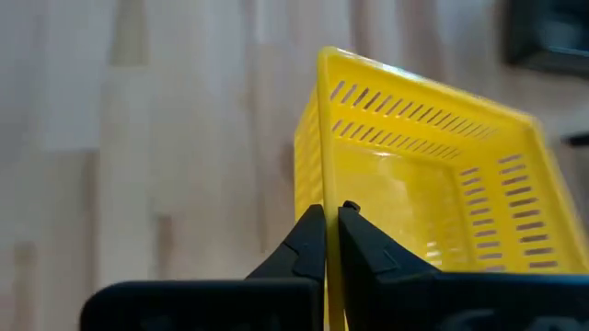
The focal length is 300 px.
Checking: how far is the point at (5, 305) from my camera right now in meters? The distance between the lens and the point at (5, 305) is 0.222 meters.
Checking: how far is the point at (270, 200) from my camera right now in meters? The distance between the lens and the point at (270, 200) is 0.253 meters.
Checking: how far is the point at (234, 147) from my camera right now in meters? The distance between the lens and the point at (234, 147) is 0.254 meters.
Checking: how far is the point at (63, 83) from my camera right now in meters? The distance between the lens and the point at (63, 83) is 0.243 meters.
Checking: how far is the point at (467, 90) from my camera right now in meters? The distance between the lens and the point at (467, 90) is 0.284 meters.
